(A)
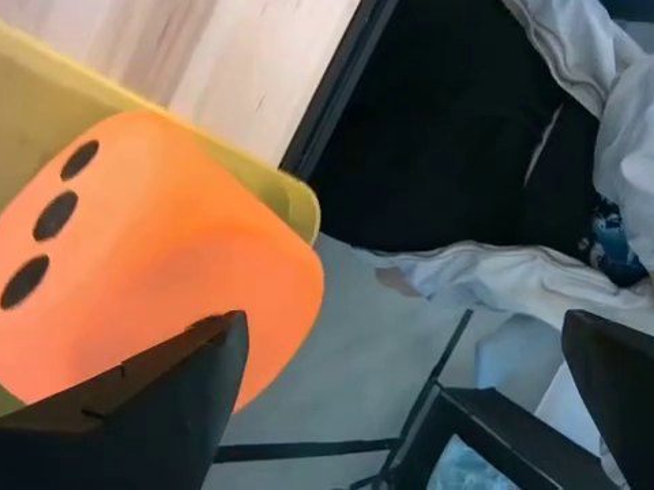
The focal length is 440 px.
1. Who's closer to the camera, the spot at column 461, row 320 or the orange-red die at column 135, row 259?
The orange-red die at column 135, row 259
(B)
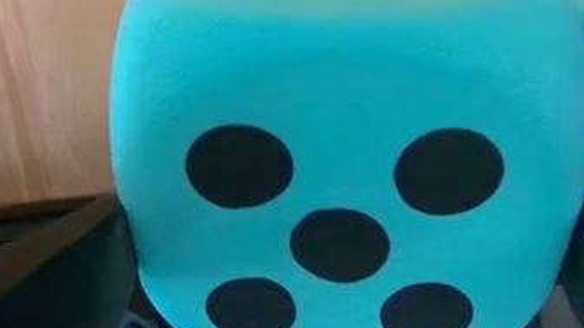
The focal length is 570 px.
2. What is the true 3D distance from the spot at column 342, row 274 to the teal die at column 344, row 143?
2.5 cm
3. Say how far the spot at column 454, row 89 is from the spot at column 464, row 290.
3.6 cm
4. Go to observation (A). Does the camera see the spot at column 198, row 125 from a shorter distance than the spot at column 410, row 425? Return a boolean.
True
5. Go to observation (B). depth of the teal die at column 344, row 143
8.5 cm
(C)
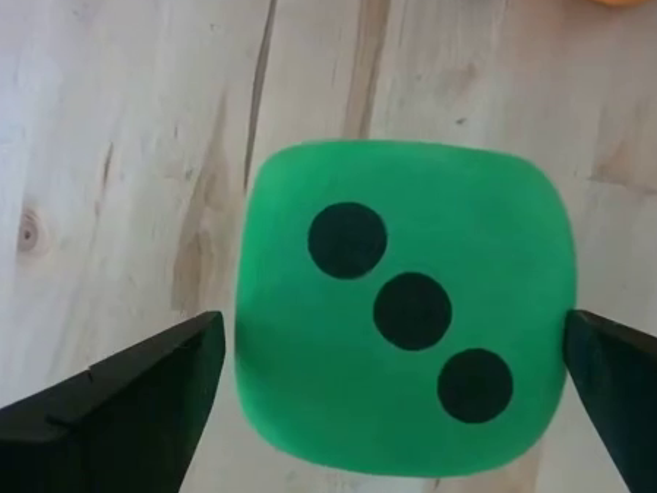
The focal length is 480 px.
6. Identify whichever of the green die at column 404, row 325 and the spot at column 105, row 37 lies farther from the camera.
The spot at column 105, row 37
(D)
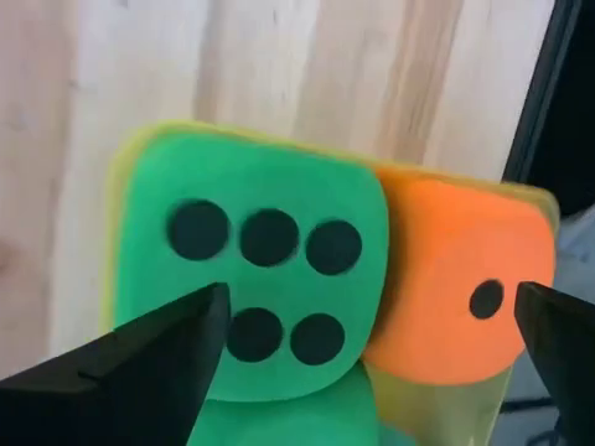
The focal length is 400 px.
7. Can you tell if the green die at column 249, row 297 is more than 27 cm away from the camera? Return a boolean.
False
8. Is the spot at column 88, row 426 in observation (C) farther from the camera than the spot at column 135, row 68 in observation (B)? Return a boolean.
False
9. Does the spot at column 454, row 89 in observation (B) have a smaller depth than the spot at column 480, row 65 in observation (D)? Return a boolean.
True
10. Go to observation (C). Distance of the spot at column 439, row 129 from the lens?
18.0 cm
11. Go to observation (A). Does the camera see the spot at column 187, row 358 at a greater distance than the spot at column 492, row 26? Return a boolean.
False
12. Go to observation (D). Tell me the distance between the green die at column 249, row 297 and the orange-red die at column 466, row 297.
8.3 cm
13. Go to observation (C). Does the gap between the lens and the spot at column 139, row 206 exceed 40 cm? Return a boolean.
False
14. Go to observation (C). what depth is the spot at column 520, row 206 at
10.4 cm
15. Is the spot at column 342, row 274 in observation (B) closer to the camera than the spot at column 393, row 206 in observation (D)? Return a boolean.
True
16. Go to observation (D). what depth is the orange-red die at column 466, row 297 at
14.5 cm
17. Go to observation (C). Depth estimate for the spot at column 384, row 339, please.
10.4 cm
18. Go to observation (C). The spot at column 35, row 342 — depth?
19.4 cm
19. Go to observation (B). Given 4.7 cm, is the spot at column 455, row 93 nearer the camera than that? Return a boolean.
False
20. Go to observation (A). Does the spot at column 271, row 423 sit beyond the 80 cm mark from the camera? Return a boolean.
True
